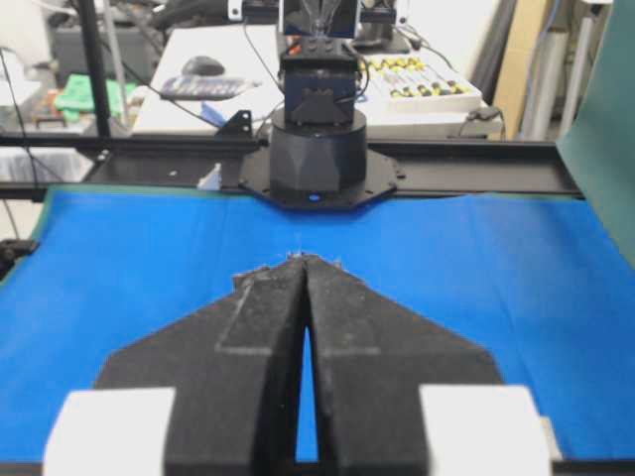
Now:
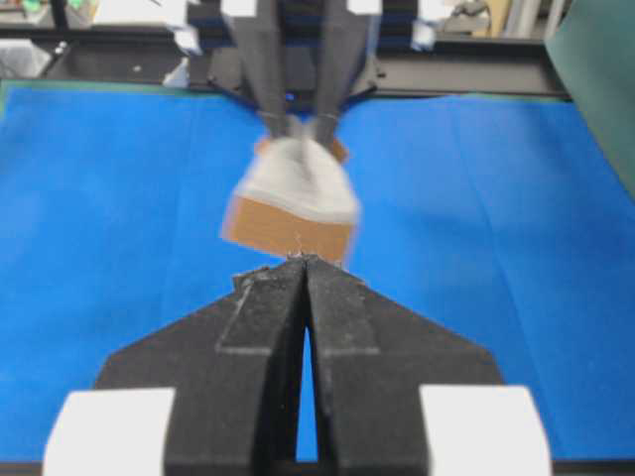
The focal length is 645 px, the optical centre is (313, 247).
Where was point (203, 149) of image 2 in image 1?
[233, 246]
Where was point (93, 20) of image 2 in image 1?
[133, 129]
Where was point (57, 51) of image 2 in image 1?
[99, 157]
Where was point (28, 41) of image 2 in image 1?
[73, 149]
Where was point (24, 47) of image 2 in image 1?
[69, 154]
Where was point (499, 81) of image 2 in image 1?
[514, 181]
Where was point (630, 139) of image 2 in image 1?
out of view
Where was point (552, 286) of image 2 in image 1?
[571, 375]
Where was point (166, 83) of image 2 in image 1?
[200, 186]
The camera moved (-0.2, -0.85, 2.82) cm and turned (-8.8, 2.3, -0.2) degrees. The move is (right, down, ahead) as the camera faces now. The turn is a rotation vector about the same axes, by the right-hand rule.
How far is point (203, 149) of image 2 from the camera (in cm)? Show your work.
Same point in image 1: (233, 246)
Lens distortion: small
Corrected for the turn = (233, 246) rotated by (8.8, -2.3, 0.2) degrees = (206, 145)
Shift in y = 145 − 149 = -4 px, too small to triangulate
Estimated depth ≈ 67.7 cm
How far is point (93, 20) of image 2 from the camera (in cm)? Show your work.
Same point in image 1: (133, 129)
Lens distortion: small
Corrected for the turn = (133, 129) rotated by (8.8, -2.3, 0.2) degrees = (97, 20)
Shift in x = 97 − 93 = 4 px, too small to triangulate
Estimated depth ≈ 102.7 cm
